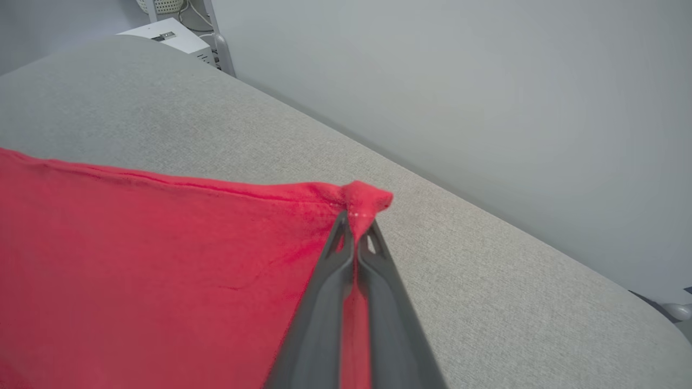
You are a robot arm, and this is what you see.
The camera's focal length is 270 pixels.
How far does the camera sit from the surface at x=606, y=310?
(A) 14cm (B) 29cm
Answer: (B) 29cm
Which is the more faraway one, the surface at x=476, y=210 or the surface at x=287, y=85?
(A) the surface at x=476, y=210 (B) the surface at x=287, y=85
Answer: (B) the surface at x=287, y=85
What distance is the surface at x=388, y=105 from the camera at?
(A) 52cm (B) 79cm
Answer: (A) 52cm
